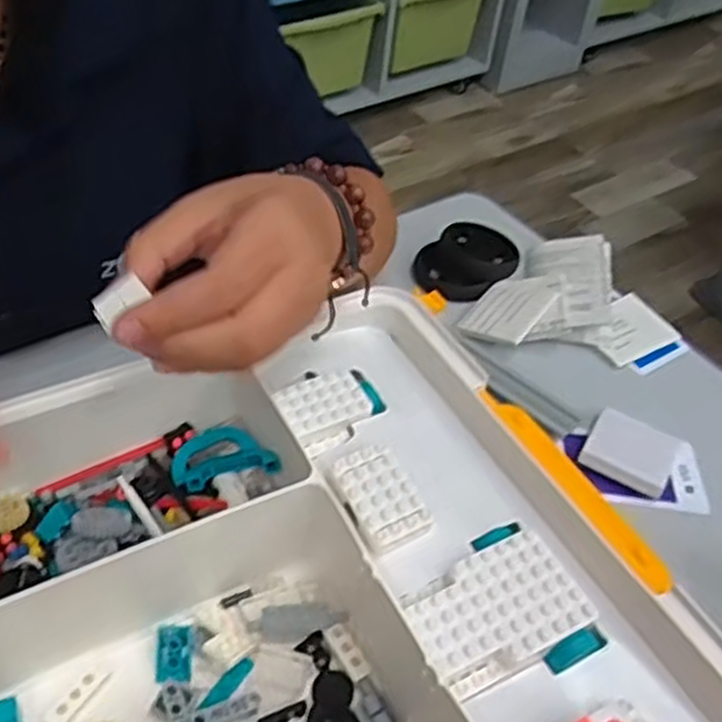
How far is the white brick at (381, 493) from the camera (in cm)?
37.7
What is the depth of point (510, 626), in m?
0.34
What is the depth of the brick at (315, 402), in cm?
42.3
